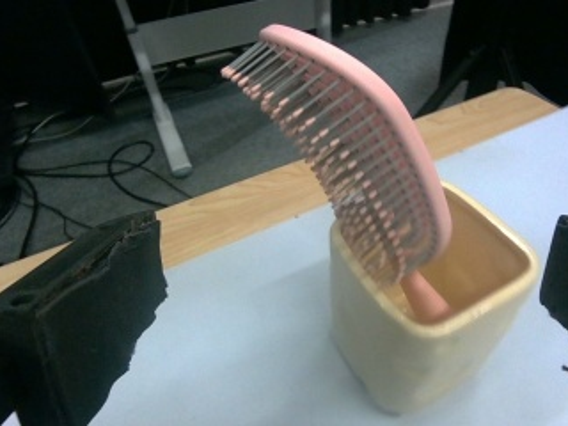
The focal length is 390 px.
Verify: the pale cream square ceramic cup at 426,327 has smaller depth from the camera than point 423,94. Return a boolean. True
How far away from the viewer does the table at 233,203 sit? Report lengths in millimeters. Looks like 407 millimeters.
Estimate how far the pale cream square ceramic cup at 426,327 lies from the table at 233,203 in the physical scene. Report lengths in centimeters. ~28.2 centimeters
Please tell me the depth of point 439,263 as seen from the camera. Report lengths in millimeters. It's about 244 millimeters away.
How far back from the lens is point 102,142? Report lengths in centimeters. 158.8 centimeters, roughly.
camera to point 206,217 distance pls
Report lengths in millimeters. The depth is 396 millimeters.
